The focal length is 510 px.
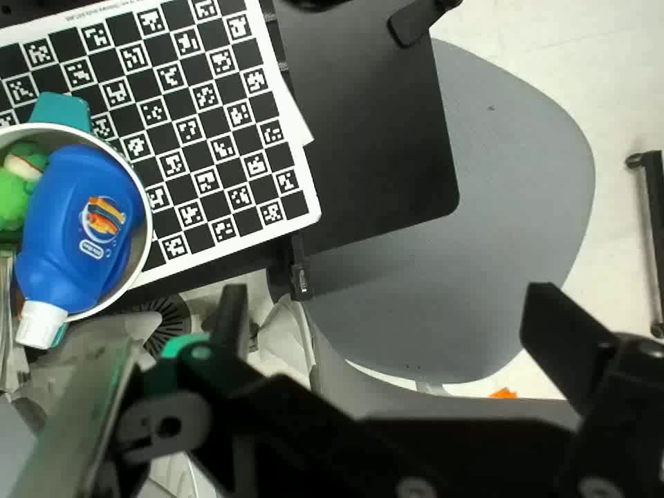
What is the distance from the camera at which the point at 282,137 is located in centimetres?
42.7

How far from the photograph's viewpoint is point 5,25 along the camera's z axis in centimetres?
36.4

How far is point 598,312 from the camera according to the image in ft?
5.09

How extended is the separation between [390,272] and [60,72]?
522mm

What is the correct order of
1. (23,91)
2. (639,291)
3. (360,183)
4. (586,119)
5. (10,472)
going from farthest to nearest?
(639,291)
(586,119)
(10,472)
(360,183)
(23,91)

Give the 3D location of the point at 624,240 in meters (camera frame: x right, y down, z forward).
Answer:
(0.845, -0.025, 1.532)

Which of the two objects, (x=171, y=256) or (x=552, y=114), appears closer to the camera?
(x=171, y=256)

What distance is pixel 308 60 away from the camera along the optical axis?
1.471ft

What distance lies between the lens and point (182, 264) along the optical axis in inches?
16.35

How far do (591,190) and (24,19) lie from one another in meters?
0.81

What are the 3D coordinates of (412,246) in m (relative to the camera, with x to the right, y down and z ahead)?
(0.119, -0.004, 0.768)

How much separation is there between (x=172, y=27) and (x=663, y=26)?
5.059 feet

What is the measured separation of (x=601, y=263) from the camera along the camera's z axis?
152.5 cm

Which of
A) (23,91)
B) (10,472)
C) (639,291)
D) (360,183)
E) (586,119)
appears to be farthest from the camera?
(639,291)

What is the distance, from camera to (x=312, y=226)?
0.47 metres

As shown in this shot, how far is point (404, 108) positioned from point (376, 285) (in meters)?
0.34

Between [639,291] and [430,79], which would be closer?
[430,79]

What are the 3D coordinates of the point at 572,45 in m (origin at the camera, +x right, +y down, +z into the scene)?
(0.631, -0.538, 1.385)

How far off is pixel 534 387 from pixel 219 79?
55.60 inches

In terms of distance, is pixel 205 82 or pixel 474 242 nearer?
pixel 205 82

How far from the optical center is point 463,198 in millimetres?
778

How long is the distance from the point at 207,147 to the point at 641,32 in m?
1.48

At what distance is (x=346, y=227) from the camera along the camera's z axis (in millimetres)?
482
